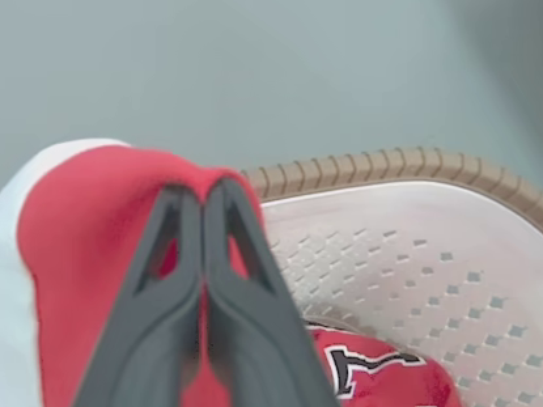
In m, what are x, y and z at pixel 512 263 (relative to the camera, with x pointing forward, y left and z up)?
(0.254, -0.092, -0.023)

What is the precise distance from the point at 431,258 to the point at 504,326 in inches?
1.58

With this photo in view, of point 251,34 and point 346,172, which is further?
point 251,34

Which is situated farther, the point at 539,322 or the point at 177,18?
the point at 177,18

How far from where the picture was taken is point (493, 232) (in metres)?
0.248

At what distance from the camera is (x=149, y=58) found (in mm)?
412

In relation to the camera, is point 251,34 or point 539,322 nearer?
point 539,322

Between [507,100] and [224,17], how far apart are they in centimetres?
21.6

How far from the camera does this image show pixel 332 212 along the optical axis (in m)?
0.241

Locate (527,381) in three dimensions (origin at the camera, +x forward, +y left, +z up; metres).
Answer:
(0.271, -0.104, -0.072)

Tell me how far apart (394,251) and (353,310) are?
5.9cm

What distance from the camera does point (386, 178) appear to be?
0.755ft

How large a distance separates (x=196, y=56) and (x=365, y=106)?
0.398 ft

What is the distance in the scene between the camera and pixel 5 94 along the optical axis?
375 millimetres

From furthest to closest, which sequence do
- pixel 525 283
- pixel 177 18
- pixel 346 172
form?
pixel 177 18, pixel 525 283, pixel 346 172

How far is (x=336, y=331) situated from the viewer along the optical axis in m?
0.315

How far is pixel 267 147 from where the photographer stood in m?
0.409

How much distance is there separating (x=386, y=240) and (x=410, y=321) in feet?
0.206

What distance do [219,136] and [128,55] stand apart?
3.26 inches

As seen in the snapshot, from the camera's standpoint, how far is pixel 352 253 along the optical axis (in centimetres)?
27.6

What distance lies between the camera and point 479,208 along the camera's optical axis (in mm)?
241

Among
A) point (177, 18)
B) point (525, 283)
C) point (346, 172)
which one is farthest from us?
point (177, 18)

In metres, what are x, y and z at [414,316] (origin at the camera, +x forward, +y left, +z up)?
(0.308, -0.066, -0.052)
